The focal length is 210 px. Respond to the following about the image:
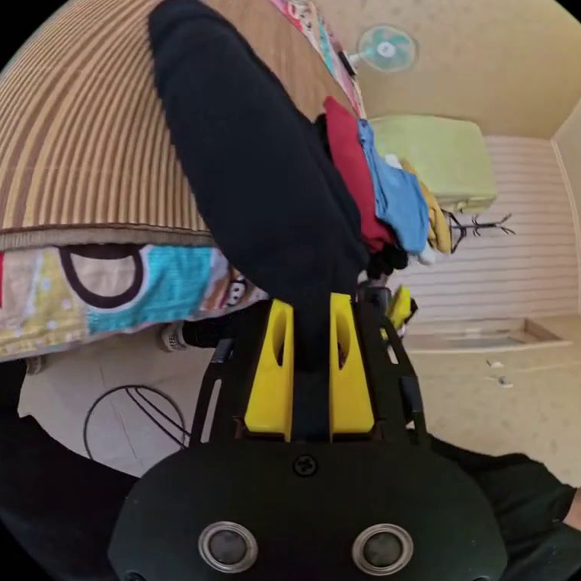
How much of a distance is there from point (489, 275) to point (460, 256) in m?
0.369

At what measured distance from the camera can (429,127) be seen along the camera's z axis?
127.6cm

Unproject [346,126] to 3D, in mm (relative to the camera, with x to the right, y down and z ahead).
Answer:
(101, -332, 348)

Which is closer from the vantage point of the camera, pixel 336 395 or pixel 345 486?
pixel 345 486

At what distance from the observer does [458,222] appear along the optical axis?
4.945ft

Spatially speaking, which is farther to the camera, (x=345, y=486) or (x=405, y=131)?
(x=405, y=131)

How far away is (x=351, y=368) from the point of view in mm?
76

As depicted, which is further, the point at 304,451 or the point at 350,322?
the point at 350,322

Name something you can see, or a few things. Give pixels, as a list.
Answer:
- black long sleeve [251, 154]
- striped mat [61, 138]

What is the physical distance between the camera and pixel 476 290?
1625 millimetres

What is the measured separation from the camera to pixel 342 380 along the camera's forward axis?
0.239 feet

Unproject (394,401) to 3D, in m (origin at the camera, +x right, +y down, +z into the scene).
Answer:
(0.035, 0.038, 0.062)

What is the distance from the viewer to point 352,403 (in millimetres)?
64

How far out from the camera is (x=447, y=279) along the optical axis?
1771mm

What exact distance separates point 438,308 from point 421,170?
1361 mm

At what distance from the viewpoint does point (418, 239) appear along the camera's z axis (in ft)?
1.352

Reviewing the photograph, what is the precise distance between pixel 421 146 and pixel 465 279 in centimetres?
132.7

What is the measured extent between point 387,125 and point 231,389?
7.134 feet
